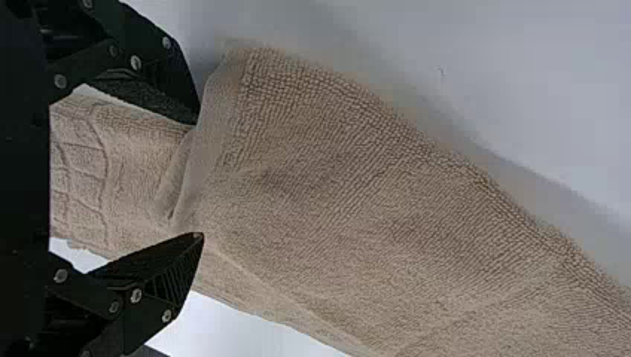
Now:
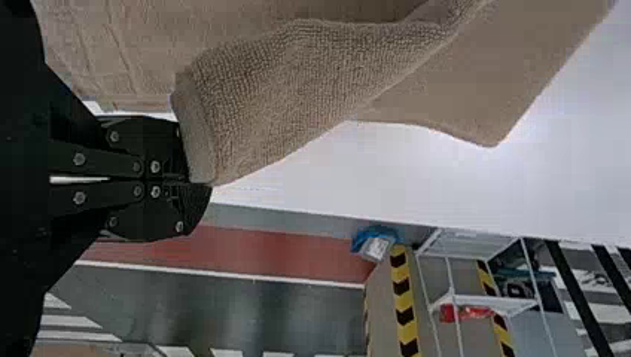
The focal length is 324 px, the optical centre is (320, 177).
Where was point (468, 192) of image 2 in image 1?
out of view
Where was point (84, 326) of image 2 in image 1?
out of view
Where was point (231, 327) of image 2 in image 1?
out of view
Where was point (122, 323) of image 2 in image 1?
out of view
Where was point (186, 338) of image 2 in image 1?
out of view
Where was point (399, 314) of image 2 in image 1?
out of view
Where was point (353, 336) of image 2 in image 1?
out of view
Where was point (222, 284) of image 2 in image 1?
out of view
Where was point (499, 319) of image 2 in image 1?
out of view
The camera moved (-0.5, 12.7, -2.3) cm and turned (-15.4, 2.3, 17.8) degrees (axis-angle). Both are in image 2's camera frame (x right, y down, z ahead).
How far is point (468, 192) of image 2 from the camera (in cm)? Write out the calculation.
Match in image 1: out of view, so can't triangulate
Estimated depth: about 45.8 cm
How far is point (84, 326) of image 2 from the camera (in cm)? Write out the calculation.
Match in image 1: out of view, so can't triangulate
Estimated depth: about 460.2 cm
